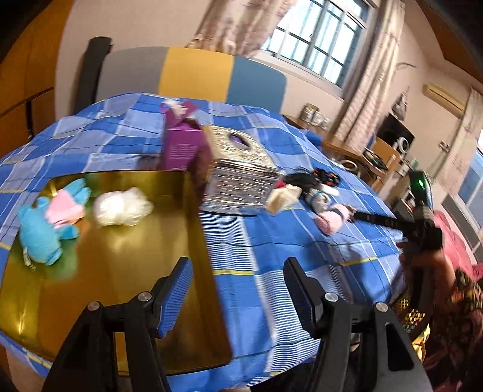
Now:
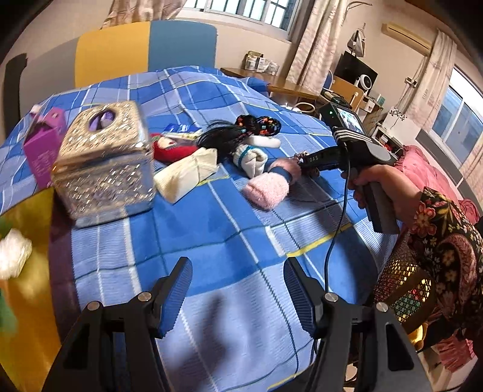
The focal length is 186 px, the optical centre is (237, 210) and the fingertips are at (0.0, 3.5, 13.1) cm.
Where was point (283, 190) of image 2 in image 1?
[339, 225]
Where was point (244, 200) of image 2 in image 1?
[315, 225]
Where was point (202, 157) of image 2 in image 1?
[292, 190]
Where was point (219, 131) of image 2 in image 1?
[302, 176]
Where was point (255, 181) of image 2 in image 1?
[323, 214]
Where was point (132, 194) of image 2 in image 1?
[256, 201]
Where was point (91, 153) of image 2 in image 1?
[249, 164]
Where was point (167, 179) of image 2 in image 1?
[271, 199]
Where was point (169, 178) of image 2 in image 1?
[273, 198]
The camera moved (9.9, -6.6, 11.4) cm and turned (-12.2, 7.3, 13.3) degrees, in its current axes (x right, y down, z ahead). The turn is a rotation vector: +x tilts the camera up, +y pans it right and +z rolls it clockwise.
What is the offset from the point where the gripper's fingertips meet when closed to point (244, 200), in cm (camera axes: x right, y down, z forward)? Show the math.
In image 1: (315, 225)
Lens distortion: too large to triangulate
Depth by eye ≈ 26.1 cm
Right of the camera ≈ 1.1 cm
Down from the camera ≈ -1.5 cm
Offset = (right, down, depth) - fingertips = (1.1, -1.5, 26.1) - (0.0, 3.5, 13.1) = (1.1, -5.0, 13.0) cm
Is that point where the fingertips would close? no
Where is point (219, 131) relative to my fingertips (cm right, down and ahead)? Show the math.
In image 1: (302, 176)
Lens distortion: too large to triangulate
Depth by eye ≈ 30.1 cm
Right of the camera ≈ -3.2 cm
Down from the camera ≈ -13.7 cm
Offset = (right, down, depth) - fingertips = (-3.2, -13.7, 30.1) - (0.0, 3.5, 13.1) = (-3.2, -17.2, 17.0) cm
Is that point where the fingertips would close? no
